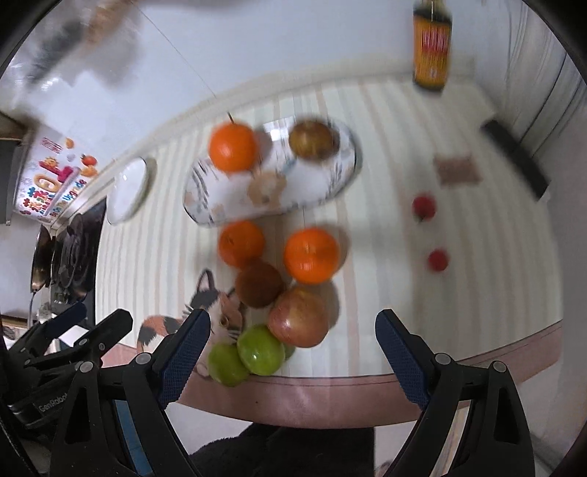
As a diptych made by cutting this image in two, which panel shows the empty white plate seen at column 127, row 191, left or right?
left

Does a band rising from the image's bottom edge touch the brownish apple seen at column 314, row 139 before it touches the red apple seen at column 299, row 317?
no

Would the brownish apple seen at column 314, row 139 have a bigger row number than the brown fruit seen at column 259, row 283 in an image array where row 0 is the top?
no

